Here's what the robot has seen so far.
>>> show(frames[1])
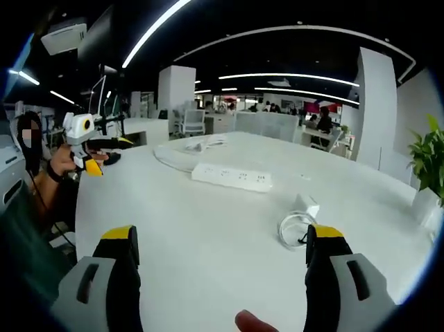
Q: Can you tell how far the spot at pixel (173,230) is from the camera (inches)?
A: 8.4 in
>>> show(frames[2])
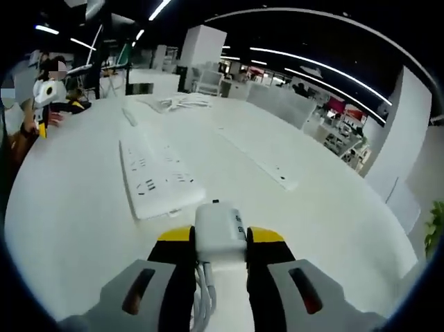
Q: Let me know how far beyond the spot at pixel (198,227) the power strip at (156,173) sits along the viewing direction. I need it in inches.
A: 3.0 in
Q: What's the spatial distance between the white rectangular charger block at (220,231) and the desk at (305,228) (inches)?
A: 7.1 in
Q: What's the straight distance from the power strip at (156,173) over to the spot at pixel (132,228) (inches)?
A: 3.0 in
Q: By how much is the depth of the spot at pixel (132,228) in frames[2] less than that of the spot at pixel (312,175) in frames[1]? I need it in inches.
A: 12.4 in
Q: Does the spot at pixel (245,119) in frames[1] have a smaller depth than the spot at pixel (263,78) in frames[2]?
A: yes
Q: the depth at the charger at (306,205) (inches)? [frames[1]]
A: 9.2 in
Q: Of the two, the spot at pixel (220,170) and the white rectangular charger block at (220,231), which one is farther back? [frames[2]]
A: the spot at pixel (220,170)
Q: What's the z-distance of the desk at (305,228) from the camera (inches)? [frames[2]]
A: 7.7 in
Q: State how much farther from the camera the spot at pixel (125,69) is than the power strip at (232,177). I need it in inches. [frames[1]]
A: 124.4 in
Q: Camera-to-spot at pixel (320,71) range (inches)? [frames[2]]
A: 121.7 in
